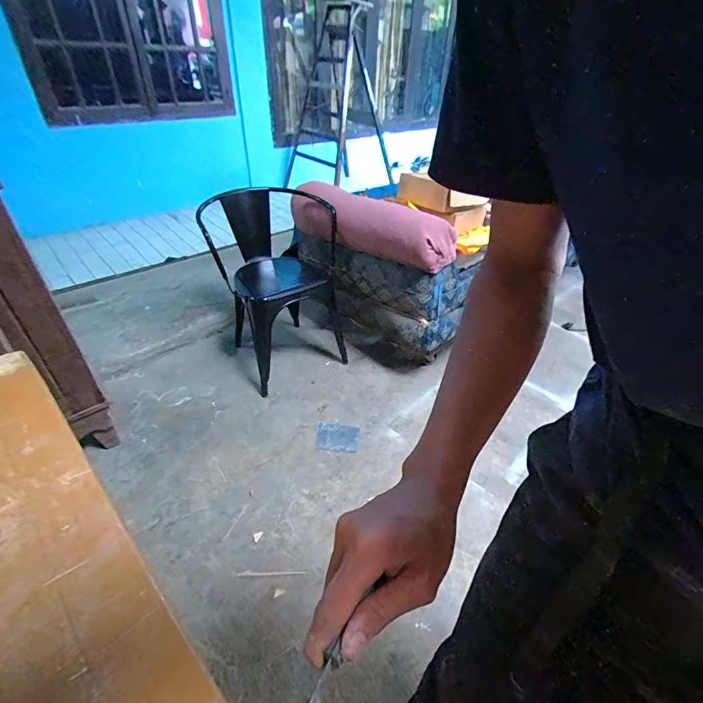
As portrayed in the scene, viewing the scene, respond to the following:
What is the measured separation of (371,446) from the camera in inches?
54.17

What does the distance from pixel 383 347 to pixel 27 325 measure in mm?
1263

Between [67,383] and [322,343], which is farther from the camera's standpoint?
[322,343]

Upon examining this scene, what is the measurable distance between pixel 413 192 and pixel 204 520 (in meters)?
1.383

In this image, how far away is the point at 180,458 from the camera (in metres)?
1.314

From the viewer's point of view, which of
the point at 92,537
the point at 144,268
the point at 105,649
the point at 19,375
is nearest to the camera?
the point at 105,649

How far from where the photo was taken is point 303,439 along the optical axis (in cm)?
140.8

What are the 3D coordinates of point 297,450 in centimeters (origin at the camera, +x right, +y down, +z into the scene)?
(-19.5, 35.6, 136.6)

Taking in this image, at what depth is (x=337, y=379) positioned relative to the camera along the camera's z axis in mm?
1666

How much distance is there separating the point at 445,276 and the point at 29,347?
1.287 metres

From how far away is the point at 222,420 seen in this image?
1468 mm

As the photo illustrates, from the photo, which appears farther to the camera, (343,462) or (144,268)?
(144,268)

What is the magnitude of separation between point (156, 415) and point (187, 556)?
1.972ft

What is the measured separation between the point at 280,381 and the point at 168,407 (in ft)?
1.466

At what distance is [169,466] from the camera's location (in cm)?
127.8

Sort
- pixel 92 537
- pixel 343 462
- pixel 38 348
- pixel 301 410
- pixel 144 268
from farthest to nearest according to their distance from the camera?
pixel 144 268 → pixel 301 410 → pixel 343 462 → pixel 38 348 → pixel 92 537

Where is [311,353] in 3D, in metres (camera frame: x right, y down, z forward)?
(-0.187, 0.008, 1.766)

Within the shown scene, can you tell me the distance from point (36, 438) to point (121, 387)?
4.358 ft

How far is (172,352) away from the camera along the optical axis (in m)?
1.792

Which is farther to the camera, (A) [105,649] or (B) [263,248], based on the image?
(B) [263,248]

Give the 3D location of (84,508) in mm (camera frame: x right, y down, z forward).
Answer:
(-227, 133, 324)

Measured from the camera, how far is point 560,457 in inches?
16.19

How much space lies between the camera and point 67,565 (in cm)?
28.8
